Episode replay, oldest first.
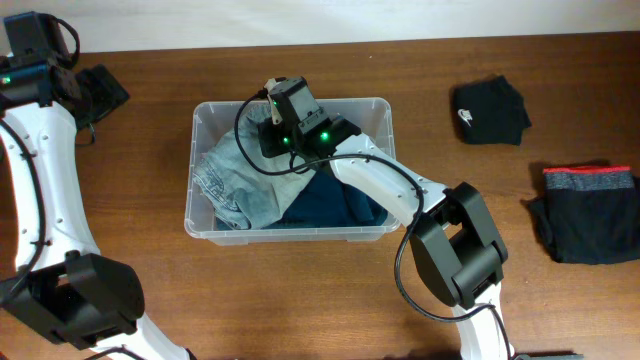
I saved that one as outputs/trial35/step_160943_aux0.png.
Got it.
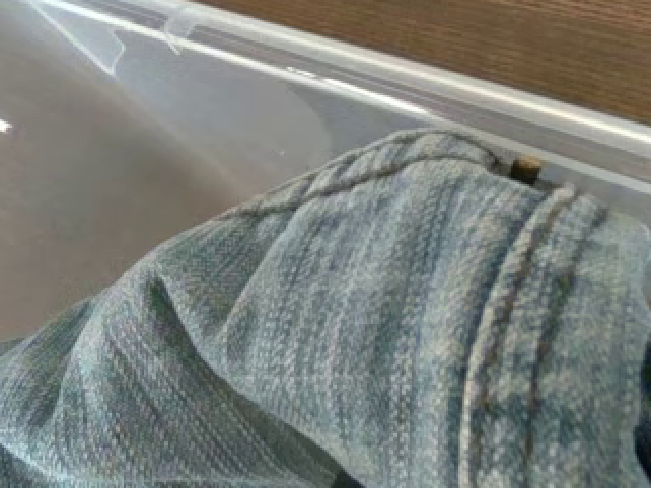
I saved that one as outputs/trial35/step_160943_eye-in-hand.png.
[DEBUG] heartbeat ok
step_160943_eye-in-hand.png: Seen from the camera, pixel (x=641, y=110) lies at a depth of 21.0 cm.
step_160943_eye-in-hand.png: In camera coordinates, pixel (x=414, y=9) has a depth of 26.1 cm.
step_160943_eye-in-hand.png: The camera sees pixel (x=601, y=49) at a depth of 22.2 cm.
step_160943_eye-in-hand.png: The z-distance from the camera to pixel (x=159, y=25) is 11.2 cm.
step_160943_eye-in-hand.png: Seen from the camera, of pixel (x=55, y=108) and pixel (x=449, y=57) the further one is pixel (x=449, y=57).
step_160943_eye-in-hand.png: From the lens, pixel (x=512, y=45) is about 23.7 cm away.
